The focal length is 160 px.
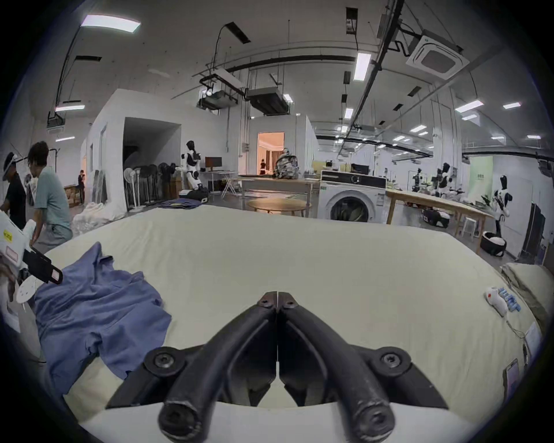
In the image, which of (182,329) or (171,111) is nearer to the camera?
(182,329)

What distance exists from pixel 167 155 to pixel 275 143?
4.210 metres

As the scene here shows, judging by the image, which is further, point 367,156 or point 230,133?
point 367,156

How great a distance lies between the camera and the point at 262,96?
168.18 inches

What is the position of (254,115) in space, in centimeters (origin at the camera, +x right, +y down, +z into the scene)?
(-94.1, -452.4, 602.0)

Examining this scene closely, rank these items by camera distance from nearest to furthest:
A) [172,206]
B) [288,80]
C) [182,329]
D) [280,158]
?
[182,329] → [172,206] → [280,158] → [288,80]

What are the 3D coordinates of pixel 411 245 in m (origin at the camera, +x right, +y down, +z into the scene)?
(0.605, 0.105, 0.573)

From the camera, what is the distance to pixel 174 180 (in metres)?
4.158

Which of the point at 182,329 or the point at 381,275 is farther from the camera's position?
the point at 381,275

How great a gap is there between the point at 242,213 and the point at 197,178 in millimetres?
3300

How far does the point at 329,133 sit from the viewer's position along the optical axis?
7.770m

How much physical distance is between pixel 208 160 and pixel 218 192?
116.3 centimetres

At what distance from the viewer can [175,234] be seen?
586mm

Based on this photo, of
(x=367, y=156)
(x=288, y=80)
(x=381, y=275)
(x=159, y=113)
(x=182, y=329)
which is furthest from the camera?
(x=367, y=156)

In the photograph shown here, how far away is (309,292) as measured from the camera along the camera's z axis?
0.349 metres

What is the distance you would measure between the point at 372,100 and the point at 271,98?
586.8 cm

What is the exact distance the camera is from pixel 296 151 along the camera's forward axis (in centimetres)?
593.9

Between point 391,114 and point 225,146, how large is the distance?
859.1 cm

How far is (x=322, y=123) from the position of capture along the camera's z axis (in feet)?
25.080

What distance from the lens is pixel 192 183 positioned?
3.509 meters

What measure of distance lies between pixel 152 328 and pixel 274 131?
6.855 m

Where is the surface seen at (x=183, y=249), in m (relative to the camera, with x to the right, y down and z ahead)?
(-0.314, 0.094, 0.492)

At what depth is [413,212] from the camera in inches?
174.05
